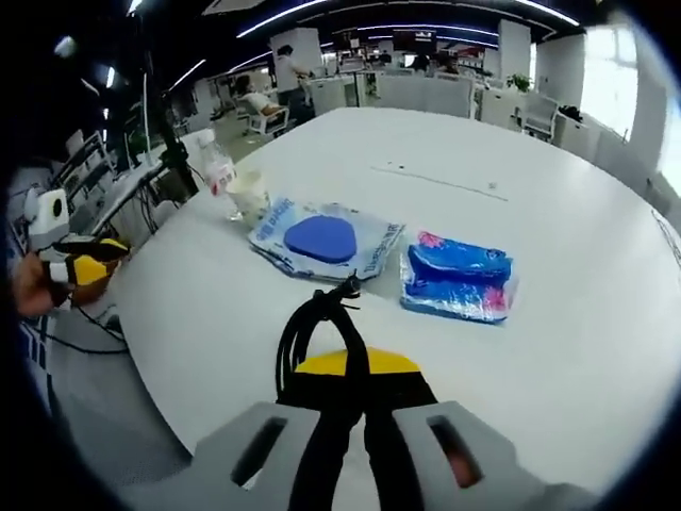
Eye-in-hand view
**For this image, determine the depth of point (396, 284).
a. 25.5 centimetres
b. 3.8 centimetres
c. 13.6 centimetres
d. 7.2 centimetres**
a.

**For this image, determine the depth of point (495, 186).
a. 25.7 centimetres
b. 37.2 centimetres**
b.

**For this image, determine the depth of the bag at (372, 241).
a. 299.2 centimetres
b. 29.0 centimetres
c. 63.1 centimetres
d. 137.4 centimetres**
b.

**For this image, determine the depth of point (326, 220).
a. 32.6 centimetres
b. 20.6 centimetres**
a.

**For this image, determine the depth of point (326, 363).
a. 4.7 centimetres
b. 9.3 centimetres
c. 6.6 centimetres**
b.

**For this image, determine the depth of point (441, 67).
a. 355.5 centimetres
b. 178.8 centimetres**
b.

